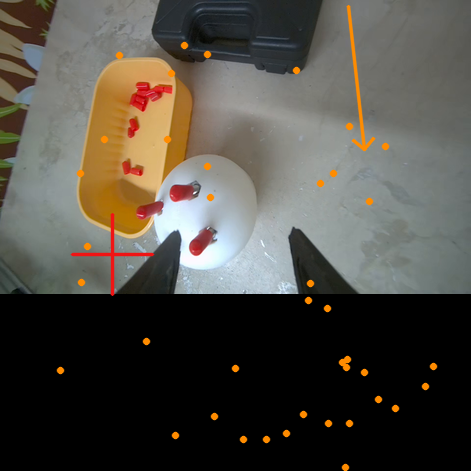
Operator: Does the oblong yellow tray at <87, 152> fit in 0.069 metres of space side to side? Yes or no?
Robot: no
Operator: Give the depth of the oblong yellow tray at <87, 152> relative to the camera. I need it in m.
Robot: 0.275 metres
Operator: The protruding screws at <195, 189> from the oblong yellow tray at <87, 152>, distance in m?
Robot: 0.244 metres
